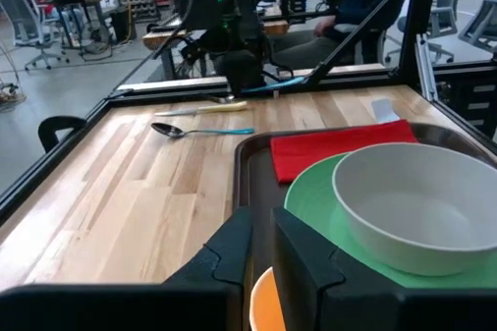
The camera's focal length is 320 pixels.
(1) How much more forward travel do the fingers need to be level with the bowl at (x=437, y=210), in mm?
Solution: 233 mm
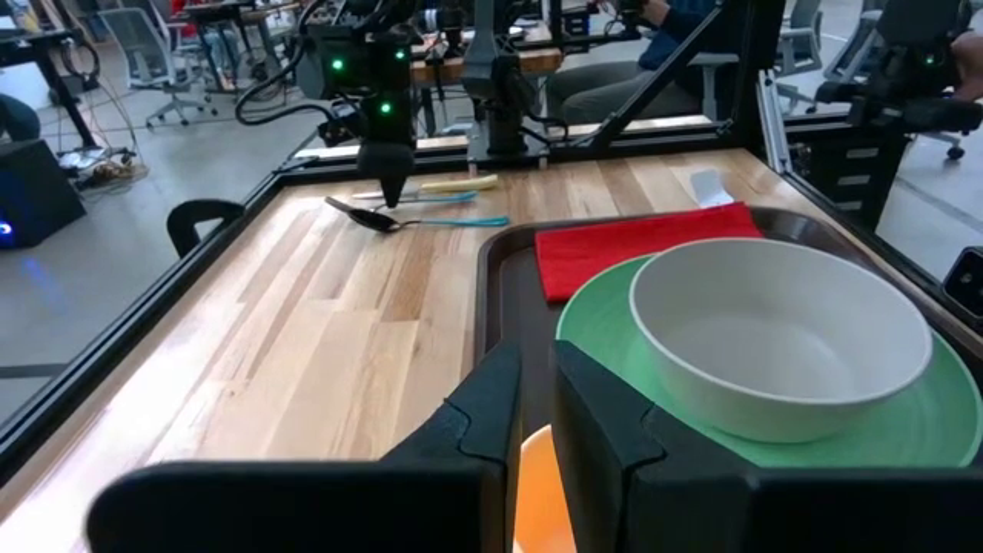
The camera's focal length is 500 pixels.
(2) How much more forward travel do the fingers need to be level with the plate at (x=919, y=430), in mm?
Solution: 157 mm
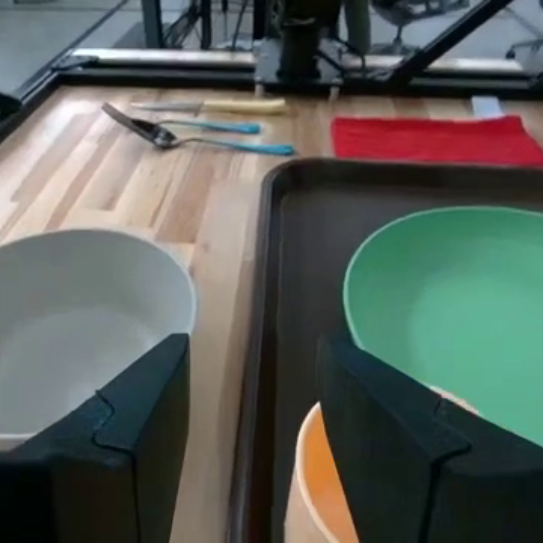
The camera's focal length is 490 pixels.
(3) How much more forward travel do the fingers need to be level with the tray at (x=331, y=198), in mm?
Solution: 403 mm
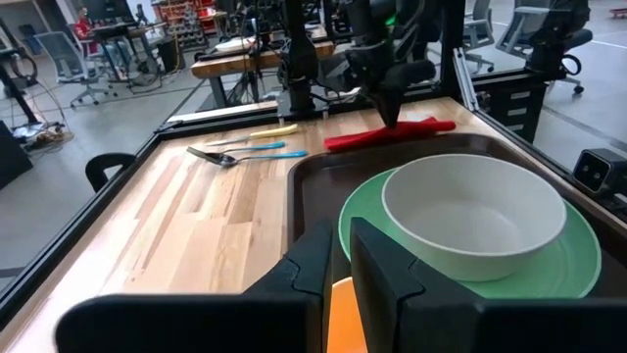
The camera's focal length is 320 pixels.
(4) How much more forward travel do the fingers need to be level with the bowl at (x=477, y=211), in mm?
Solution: 261 mm
